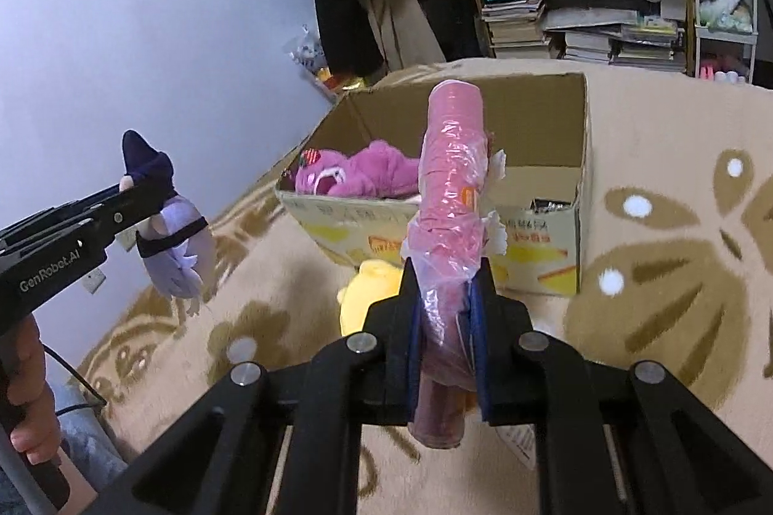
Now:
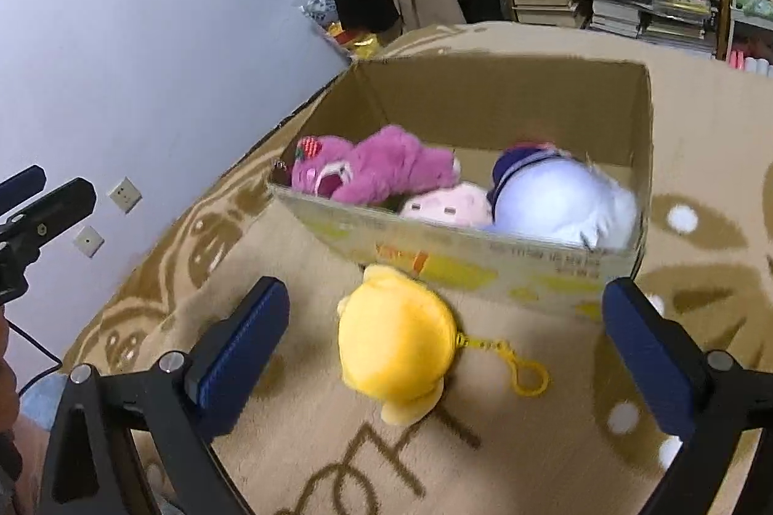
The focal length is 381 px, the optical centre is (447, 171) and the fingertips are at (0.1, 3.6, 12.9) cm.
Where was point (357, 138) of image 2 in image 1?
[350, 153]
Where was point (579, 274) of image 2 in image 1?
[533, 238]
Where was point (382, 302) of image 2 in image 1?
[375, 285]
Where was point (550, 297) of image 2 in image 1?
[517, 271]
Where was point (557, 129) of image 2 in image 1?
[517, 137]
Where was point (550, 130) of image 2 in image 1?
[512, 138]
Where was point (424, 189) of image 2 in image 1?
[404, 193]
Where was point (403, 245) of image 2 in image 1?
[390, 233]
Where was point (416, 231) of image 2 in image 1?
[400, 213]
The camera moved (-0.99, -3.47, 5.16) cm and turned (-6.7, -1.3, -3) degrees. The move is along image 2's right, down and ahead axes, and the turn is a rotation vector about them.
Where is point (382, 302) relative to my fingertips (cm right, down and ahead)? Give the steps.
Same point in image 1: (375, 285)
Lens distortion: small
With the camera's turn undone = (375, 285) rotated by (6.7, 1.3, 3) degrees = (381, 234)
Parallax in y = 234 - 302 = -68 px
Pixels from centre = 234 - 171 = 63 px
Depth = (focal length * move down - pixels from centre * move ahead) / parallax = (381 * (-3.47) - 63 * 5.16) / (-68) = (-1322.07 - 325.08) / (-68) = -1647.15 / (-68) = 24.2 cm
Right of the camera ~ -4.3 cm
Down from the camera ~ 8.7 cm
From the fingertips = (right, down, depth) - fingertips = (-4.3, 8.7, 24.2) - (0.1, 3.6, 12.9) = (-4.4, 5.1, 11.3) cm
Would the fingertips close on that exact spot? no
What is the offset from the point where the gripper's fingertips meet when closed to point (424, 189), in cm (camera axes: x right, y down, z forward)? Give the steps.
Same point in image 1: (404, 193)
Lens distortion: small
With the camera's turn undone = (404, 193) rotated by (6.7, 1.3, 3) degrees = (413, 146)
Parallax in y = 146 - 189 = -43 px
Pixels from centre = 146 - 171 = -25 px
Depth = (focal length * move down - pixels from centre * move ahead) / parallax = (381 * (-3.47) - (-25) * 5.16) / (-43) = (-1322.07 - (-129)) / (-43) = -1193.07 / (-43) = 27.7 cm
Right of the camera = (x - centre x) * depth / focal length = (424 - 447) * 27.7 / 381 = -1.7 cm
Down from the camera = (y - centre y) * depth / focal length = (189 - 171) * 27.7 / 381 = 1.3 cm
From the fingertips = (right, down, depth) - fingertips = (-1.7, 1.3, 27.7) - (0.1, 3.6, 12.9) = (-1.8, -2.3, 14.8) cm
Would the fingertips close on that exact spot? no
